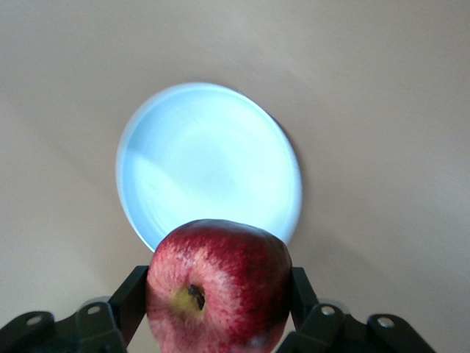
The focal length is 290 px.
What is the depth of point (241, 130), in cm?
28.5
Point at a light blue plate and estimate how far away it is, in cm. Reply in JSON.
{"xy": [203, 154], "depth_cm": 30.5}
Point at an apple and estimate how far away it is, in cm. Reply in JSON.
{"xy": [217, 296], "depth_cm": 11.7}
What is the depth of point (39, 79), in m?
0.355
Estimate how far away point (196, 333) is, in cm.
12.0
